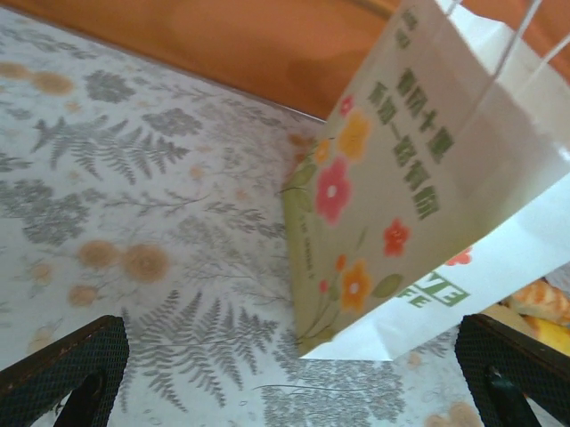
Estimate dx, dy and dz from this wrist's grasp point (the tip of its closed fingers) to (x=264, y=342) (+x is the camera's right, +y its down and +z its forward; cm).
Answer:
(-2.2, 8.7, 22.5)

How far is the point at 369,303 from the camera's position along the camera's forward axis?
0.828ft

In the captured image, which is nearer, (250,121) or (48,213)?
(48,213)

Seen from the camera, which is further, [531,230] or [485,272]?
[485,272]

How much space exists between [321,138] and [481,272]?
0.205 meters

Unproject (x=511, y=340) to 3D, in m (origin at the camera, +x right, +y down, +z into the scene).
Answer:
(0.048, 0.027, 0.073)

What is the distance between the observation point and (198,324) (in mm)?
305

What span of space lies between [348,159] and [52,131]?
0.306m

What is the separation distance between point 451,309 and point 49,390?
283 millimetres

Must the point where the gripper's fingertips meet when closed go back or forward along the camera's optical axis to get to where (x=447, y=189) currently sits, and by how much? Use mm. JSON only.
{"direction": "forward", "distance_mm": 112}

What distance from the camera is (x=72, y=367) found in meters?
0.073

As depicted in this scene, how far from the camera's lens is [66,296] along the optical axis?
0.900 feet

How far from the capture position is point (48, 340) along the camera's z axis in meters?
0.252

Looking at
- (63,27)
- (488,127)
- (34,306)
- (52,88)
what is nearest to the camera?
(488,127)

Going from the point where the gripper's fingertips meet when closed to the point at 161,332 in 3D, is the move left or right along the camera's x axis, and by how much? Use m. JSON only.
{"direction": "left", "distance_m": 0.105}

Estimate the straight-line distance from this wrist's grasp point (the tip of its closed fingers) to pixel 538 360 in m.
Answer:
0.056

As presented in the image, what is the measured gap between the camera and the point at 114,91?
0.431m

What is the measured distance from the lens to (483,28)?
28.5 centimetres

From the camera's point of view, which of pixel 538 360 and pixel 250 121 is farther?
pixel 250 121

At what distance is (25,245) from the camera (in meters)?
0.283

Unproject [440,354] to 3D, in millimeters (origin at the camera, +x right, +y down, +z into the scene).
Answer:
(179, 164, 398)

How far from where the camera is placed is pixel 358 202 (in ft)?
0.963

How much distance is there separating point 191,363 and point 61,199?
0.192m

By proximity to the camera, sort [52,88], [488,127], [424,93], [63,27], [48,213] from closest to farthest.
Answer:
[488,127], [424,93], [48,213], [52,88], [63,27]

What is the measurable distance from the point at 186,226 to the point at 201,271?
53mm

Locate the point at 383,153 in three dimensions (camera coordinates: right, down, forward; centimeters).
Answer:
(7.6, -4.6, 27.1)

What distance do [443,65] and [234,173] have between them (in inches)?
10.77
